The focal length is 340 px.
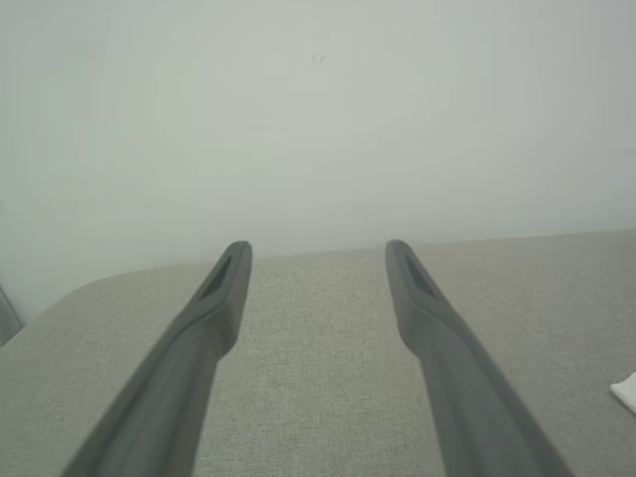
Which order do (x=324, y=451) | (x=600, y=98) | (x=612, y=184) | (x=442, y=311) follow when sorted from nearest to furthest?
1. (x=442, y=311)
2. (x=324, y=451)
3. (x=600, y=98)
4. (x=612, y=184)

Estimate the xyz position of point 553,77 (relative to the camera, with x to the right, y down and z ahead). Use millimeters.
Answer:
(386, -263, 523)

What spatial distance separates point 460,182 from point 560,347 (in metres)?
0.38

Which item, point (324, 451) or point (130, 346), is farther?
point (130, 346)

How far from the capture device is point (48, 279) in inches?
28.61

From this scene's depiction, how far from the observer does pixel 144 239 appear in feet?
2.21

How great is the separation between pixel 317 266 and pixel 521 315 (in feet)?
0.80

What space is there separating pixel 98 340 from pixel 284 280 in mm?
208

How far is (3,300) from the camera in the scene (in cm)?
74.0

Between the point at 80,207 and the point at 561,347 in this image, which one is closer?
the point at 561,347

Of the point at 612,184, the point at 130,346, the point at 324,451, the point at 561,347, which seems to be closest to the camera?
the point at 324,451

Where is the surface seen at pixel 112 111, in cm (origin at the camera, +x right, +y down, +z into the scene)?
(-34.8, -21.5, 57.1)

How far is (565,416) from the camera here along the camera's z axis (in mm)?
225

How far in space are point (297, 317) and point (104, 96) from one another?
1.656ft

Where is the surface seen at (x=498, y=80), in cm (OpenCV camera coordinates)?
(29.4, -25.9, 52.9)

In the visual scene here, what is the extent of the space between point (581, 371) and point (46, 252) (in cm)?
88.0

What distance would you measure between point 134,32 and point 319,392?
0.58 m

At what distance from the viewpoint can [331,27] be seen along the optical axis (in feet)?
1.67

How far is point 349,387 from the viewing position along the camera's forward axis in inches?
10.55

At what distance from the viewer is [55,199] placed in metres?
0.64

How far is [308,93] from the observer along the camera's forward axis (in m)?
0.55

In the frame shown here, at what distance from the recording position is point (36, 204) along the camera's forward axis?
65.0 cm

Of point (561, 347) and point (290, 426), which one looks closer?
point (290, 426)
